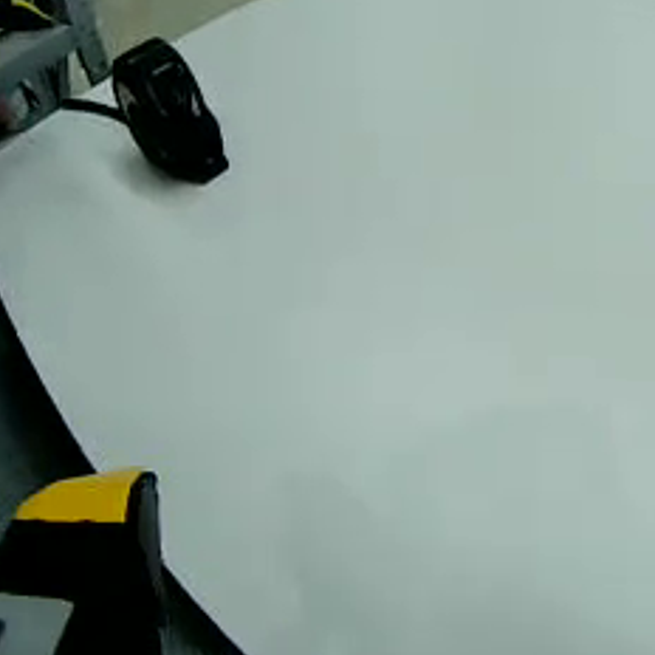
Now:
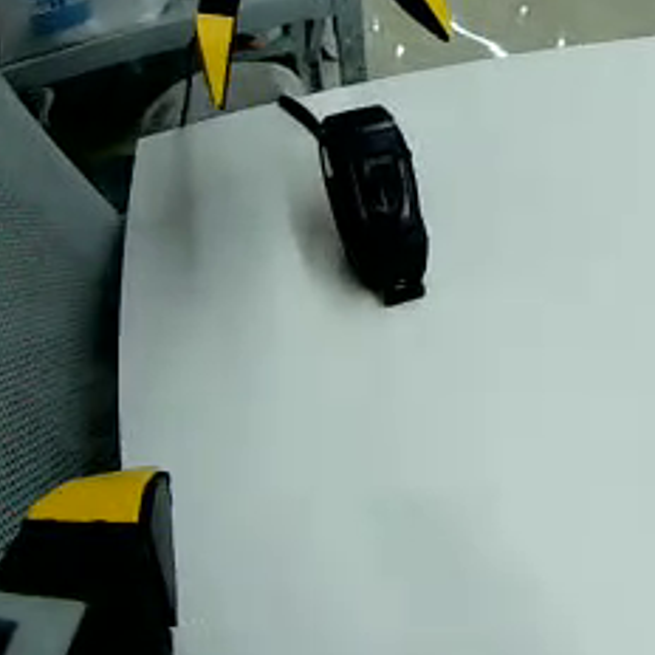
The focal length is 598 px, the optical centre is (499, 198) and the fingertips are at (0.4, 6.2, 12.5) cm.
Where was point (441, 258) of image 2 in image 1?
[233, 144]
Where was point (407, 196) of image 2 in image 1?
[193, 92]
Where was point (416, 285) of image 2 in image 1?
[220, 158]
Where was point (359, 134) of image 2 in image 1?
[146, 57]
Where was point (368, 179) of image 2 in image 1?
[160, 82]
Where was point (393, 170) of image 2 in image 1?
[177, 72]
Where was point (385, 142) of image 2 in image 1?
[166, 56]
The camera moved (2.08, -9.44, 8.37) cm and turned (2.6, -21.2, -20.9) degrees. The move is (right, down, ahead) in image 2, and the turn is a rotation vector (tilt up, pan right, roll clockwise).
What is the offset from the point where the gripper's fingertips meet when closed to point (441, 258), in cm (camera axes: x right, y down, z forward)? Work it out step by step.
In image 1: (233, 144)
Lens distortion: too large to triangulate
Depth ≈ 36.1 cm
Right of the camera = (x − centre x) × depth / focal length = (441 − 499) × 36.1 / 598 = -3.5 cm
Down from the camera = (y − centre y) × depth / focal length = (258 − 198) × 36.1 / 598 = 3.6 cm
From the fingertips = (right, down, depth) − fingertips = (-3.5, 3.6, 36.1) − (0.4, 6.2, 12.5) = (-3.9, -2.6, 23.6) cm
Between the fingers? no
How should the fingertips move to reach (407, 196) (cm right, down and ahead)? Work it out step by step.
In image 1: (193, 92)
Lens distortion: too large to triangulate
Depth ≈ 32.0 cm
Right of the camera = (x − centre x) × depth / focal length = (407 − 499) × 32.0 / 598 = -4.9 cm
Down from the camera = (y − centre y) × depth / focal length = (196 − 198) × 32.0 / 598 = -0.1 cm
From the fingertips = (right, down, depth) − fingertips = (-4.9, -0.1, 32.0) − (0.4, 6.2, 12.5) = (-5.3, -6.3, 19.5) cm
Between the fingers? no
